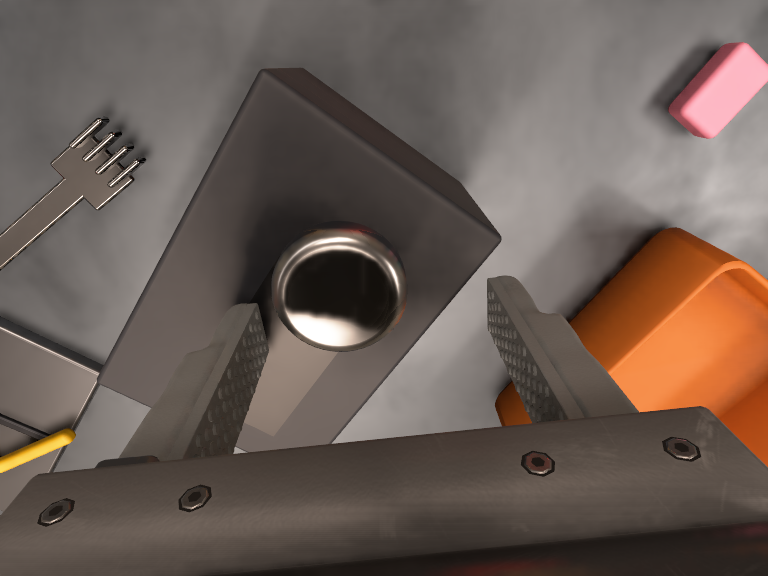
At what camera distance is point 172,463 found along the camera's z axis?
7.5 cm

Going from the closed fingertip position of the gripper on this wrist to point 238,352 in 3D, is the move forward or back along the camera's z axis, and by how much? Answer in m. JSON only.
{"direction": "back", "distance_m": 0.030}

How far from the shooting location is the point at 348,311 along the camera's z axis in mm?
128

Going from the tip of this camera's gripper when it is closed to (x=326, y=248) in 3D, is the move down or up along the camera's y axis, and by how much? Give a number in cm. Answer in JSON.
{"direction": "up", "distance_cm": 2.0}

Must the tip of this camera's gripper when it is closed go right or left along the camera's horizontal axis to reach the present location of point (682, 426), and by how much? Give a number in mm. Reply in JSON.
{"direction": "right", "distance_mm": 49}

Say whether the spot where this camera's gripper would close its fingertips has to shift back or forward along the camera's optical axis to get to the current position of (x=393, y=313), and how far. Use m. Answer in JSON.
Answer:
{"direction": "back", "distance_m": 0.034}

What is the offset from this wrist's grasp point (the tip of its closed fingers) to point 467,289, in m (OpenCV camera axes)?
(0.048, -0.009, 0.086)

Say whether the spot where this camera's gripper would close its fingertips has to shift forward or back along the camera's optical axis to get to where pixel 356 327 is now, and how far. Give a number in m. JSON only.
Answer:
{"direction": "back", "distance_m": 0.033}

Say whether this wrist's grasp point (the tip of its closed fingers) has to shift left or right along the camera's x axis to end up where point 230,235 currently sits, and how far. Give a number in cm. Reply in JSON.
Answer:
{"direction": "left", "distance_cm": 4.6}

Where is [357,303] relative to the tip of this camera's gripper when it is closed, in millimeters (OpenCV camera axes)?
(-4, -5, -36)

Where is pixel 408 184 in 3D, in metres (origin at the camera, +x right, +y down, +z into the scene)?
(0.008, -0.032, 0.144)

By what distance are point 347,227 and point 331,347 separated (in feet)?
0.115

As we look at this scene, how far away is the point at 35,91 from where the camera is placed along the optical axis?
0.665 ft

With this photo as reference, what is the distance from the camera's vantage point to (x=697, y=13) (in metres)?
0.196

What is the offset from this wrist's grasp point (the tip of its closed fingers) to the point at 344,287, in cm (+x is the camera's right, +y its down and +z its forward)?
(-0.7, -1.0, -3.8)

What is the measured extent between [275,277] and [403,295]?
3.5 cm

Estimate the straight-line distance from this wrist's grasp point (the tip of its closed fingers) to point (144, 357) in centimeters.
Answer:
8.5

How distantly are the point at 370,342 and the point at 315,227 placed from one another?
0.036 meters

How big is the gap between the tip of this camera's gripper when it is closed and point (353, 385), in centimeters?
3.1

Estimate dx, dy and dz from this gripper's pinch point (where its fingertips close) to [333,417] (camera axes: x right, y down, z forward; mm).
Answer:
(-17, 41, 19)
